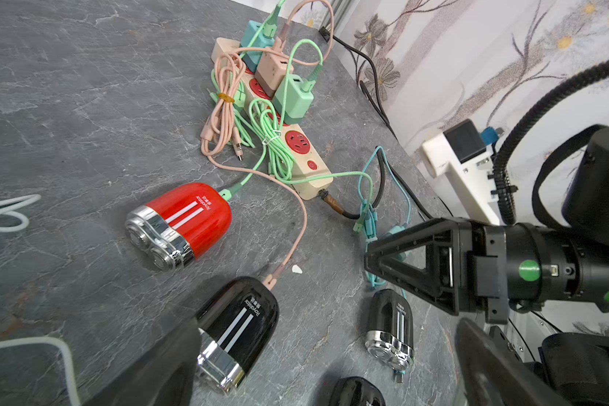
Prompt: With image rows numbered from the top starting at zero, is the row number of the black electric shaver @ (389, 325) smaller than that of the power strip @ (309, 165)?
Response: no

Prompt: If I draw an arrow from the gripper to the black electric shaver, does it point left or right?
Response: right

Prompt: If this image loads line by line from the top down, which of the power strip or the black electric shaver appears on screen first?
Response: the power strip

